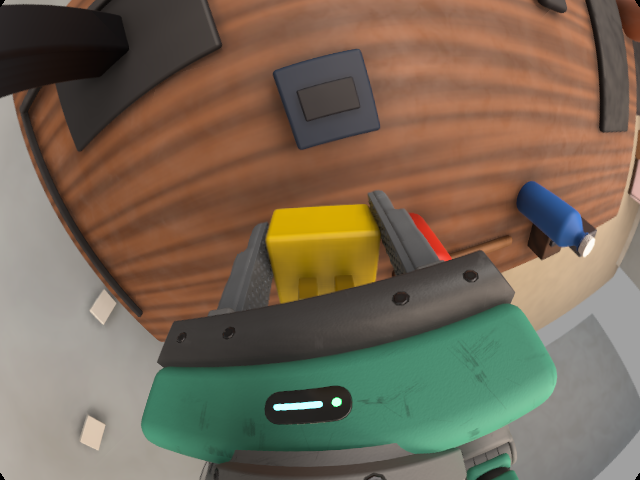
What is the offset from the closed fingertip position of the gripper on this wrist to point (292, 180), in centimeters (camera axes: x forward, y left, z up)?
(10.8, 3.1, 5.4)

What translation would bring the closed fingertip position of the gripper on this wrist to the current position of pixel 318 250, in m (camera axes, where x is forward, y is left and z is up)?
(-0.030, 0.001, -0.018)

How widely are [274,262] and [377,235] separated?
56 mm

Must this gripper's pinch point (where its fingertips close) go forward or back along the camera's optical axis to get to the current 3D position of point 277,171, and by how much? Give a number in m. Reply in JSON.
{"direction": "forward", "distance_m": 0.101}

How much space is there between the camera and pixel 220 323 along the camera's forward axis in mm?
69

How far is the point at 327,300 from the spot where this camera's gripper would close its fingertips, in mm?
92

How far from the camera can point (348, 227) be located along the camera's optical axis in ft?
0.400

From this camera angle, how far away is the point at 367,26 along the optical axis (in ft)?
0.541

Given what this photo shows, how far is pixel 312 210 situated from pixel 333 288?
0.156ft

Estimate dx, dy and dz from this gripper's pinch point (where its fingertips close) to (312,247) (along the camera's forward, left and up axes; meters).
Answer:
(-0.031, 0.004, -0.017)

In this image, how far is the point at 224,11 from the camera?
146 mm

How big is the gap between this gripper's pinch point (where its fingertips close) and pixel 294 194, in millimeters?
127

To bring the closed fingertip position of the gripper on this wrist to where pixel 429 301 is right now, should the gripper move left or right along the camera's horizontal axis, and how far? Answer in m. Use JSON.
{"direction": "right", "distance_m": 0.027}

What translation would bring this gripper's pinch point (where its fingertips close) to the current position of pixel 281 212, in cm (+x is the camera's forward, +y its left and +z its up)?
(-1.2, 2.3, 0.4)

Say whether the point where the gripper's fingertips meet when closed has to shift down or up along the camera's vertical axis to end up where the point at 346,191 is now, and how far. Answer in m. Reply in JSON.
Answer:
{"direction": "up", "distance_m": 0.043}

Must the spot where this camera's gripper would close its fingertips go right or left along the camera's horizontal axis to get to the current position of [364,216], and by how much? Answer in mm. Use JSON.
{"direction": "right", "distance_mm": 25}

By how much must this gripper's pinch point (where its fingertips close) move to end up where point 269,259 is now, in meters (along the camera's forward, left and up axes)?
(-0.016, 0.030, -0.024)

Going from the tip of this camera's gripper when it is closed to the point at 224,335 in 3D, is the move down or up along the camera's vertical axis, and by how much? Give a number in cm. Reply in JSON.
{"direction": "down", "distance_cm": 4.1}

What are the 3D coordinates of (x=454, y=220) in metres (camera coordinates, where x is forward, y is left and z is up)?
(0.295, -0.187, 0.027)

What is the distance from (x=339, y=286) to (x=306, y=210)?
1.91 inches
